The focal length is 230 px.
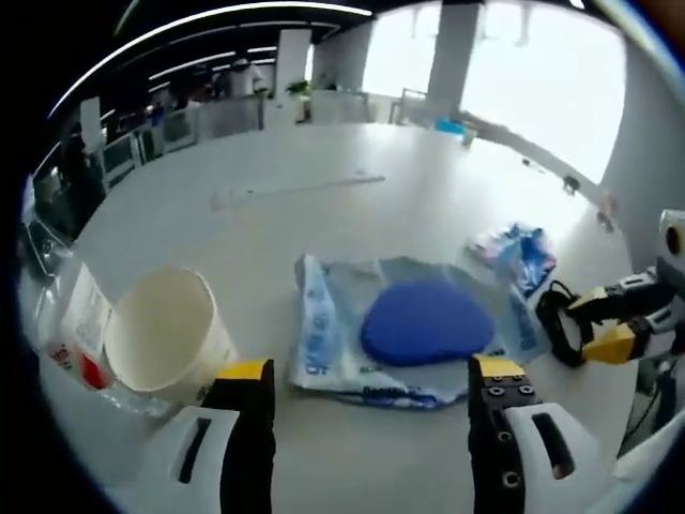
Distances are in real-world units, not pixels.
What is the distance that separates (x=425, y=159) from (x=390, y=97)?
327.8 cm

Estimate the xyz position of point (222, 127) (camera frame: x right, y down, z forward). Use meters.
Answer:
(-0.828, -0.786, 0.949)

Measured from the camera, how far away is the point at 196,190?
0.316 m

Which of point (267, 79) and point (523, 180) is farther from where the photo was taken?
point (267, 79)

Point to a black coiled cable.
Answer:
(554, 321)

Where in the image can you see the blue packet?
[521,255]

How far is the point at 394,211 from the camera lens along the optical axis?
0.309 m

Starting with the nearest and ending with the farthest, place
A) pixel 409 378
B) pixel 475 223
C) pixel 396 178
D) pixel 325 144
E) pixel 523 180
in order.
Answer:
pixel 409 378, pixel 475 223, pixel 396 178, pixel 325 144, pixel 523 180

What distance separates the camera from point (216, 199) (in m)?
0.291

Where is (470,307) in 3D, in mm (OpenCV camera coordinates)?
(94, 39, 184)

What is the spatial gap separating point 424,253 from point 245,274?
0.190m

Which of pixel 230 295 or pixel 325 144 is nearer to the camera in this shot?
pixel 230 295

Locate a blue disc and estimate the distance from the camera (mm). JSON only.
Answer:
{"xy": [426, 321], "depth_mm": 169}

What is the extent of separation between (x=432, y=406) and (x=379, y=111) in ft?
12.709

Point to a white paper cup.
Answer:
(166,327)

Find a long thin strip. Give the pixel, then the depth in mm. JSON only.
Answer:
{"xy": [294, 191], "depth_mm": 324}

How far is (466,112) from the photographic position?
6.481ft

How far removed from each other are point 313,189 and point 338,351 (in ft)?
0.869

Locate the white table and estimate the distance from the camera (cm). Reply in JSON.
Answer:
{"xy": [353, 150], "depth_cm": 51.6}

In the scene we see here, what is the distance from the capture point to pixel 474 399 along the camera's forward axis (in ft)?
0.257

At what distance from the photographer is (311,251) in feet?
0.757

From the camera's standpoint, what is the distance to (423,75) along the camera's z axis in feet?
7.391

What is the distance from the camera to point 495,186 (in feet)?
1.580
